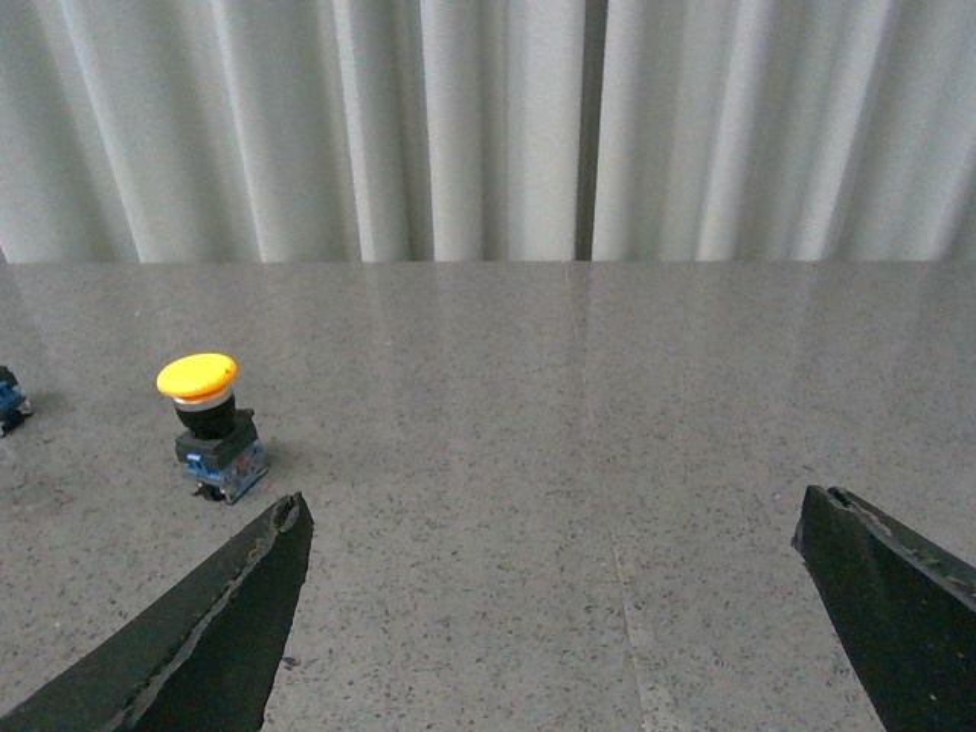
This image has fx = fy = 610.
Input: Operator check: the yellow cap left or right of TCP?
Output: left
Input: how far till the fingertips are even with the yellow cap
Use cm. A rough figure will do. Number only.
Output: 19
